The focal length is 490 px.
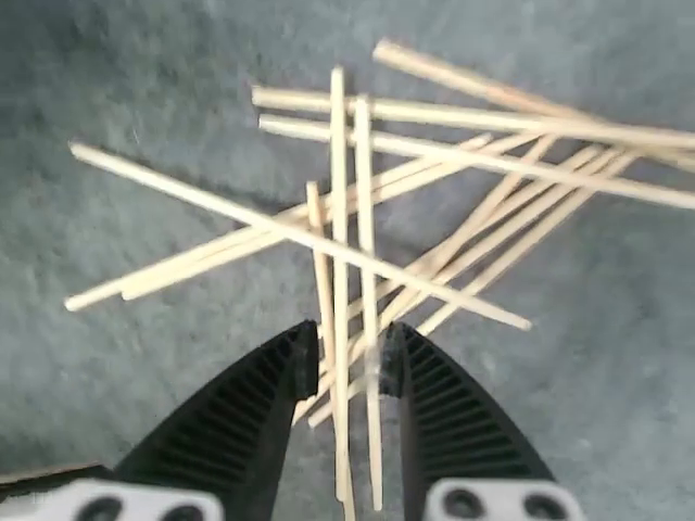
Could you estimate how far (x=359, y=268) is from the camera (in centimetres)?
22.3

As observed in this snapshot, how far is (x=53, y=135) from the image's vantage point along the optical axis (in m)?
0.200

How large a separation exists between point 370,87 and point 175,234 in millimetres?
106

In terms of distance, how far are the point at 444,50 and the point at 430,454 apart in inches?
6.54

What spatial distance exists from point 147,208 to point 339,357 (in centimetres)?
10.7

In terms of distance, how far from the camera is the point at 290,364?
11.8 cm

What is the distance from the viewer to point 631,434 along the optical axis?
26.2 centimetres

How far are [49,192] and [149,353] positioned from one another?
8.4cm

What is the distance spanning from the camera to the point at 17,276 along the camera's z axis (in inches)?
8.62

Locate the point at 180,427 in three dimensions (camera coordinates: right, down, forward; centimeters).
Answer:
(-3.3, 3.1, 9.2)

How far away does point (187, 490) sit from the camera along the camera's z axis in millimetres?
80

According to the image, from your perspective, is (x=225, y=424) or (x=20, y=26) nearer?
(x=225, y=424)

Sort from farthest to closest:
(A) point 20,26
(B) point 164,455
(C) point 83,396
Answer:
(C) point 83,396 → (A) point 20,26 → (B) point 164,455

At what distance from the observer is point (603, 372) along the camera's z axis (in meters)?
0.248

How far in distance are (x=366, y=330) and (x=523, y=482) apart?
149mm

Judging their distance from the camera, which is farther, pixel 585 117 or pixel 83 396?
pixel 83 396

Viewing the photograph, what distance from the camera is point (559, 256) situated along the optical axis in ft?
0.746

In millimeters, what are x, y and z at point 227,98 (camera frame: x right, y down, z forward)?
(-53, -67, 200)

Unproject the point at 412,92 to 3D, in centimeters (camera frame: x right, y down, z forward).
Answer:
(2.3, -7.0, 20.4)

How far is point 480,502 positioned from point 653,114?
20.1 centimetres

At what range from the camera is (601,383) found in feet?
0.822

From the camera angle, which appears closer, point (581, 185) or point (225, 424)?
point (225, 424)

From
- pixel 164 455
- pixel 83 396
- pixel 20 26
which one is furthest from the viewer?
pixel 83 396
